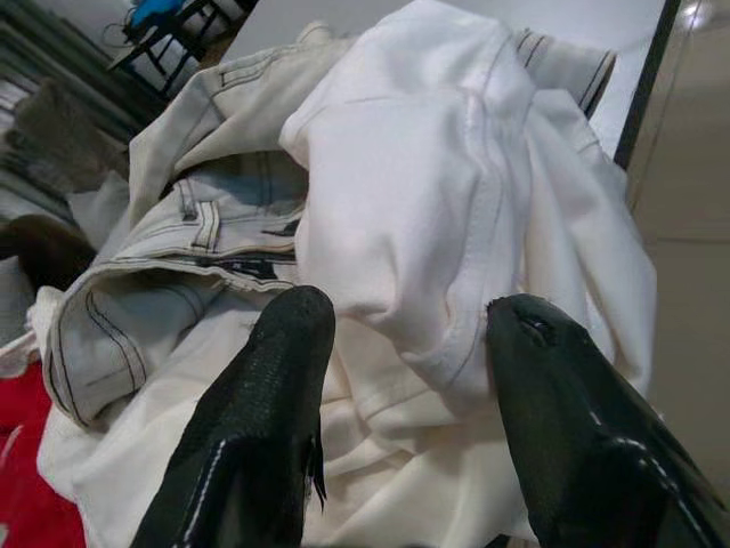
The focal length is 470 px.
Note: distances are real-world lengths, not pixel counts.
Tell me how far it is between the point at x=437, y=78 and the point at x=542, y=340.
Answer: 4.1in
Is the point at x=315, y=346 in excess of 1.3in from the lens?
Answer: yes
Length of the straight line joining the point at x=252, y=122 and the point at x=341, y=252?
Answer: 6.1in
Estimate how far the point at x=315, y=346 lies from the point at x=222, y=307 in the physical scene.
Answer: 6.2in
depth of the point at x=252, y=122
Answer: 9.2in
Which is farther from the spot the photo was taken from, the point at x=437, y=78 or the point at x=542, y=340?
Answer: the point at x=437, y=78
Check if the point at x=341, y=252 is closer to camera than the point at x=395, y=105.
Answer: yes
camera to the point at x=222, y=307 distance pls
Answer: 8.8in
